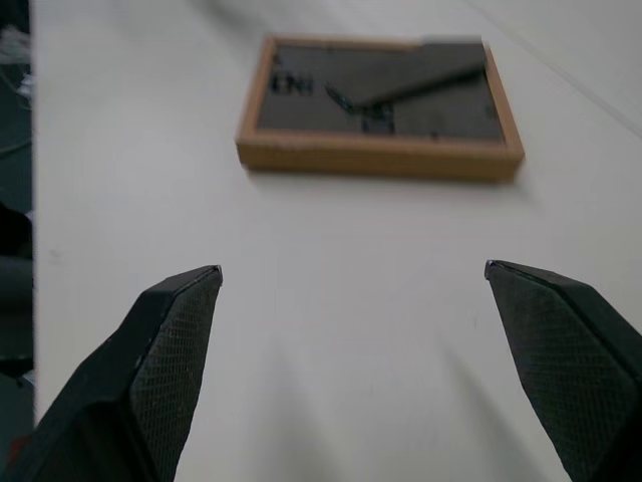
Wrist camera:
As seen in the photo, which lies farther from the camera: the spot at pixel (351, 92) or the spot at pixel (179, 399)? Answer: The spot at pixel (351, 92).
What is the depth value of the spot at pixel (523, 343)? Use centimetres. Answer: 8.6 cm.
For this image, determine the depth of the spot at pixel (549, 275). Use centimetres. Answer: 8.3 cm.
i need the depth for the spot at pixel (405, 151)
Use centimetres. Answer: 22.8 cm.
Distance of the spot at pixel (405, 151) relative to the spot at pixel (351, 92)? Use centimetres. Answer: 5.7 cm.
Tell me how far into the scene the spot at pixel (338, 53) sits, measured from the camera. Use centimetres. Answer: 28.4 cm.
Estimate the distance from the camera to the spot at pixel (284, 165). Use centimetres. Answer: 24.4 cm.
